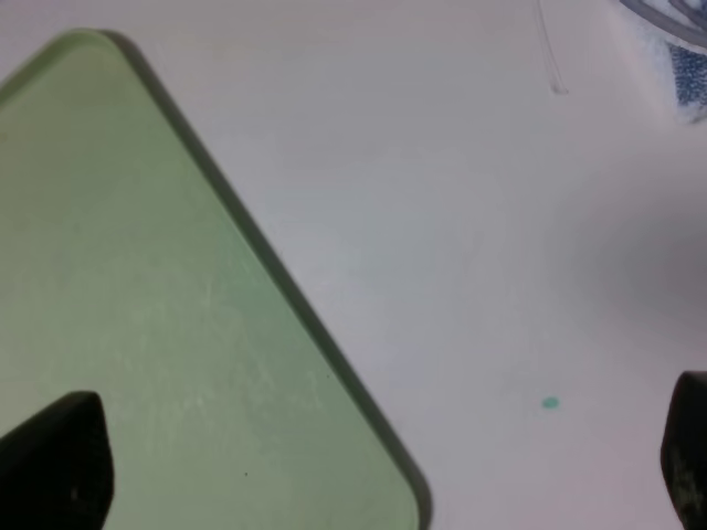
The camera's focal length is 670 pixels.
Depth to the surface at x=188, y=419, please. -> about 418 mm
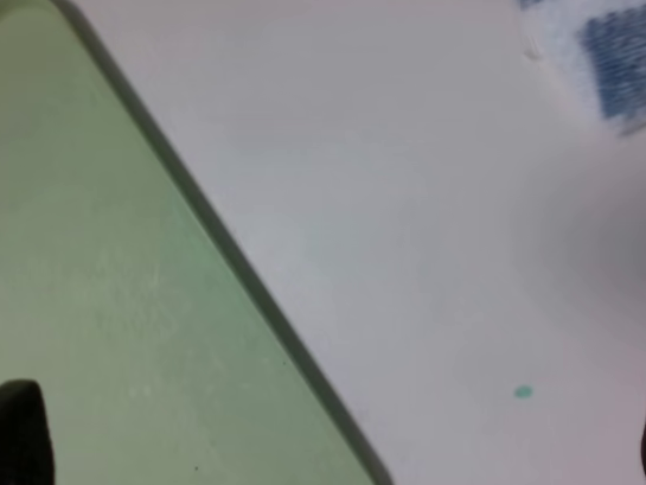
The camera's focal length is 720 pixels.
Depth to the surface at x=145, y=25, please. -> about 413 mm
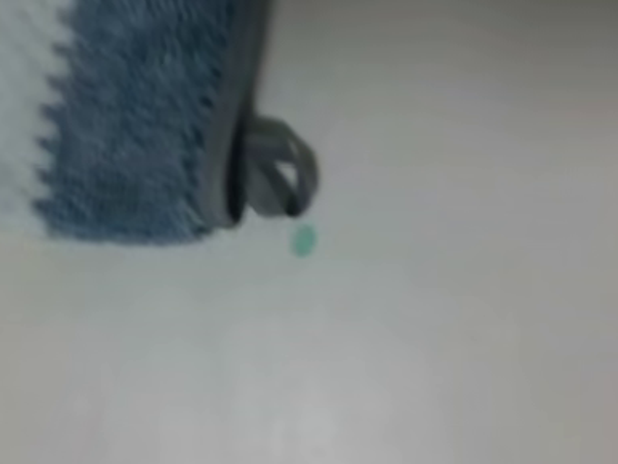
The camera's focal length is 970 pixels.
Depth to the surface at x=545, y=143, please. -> about 238 mm
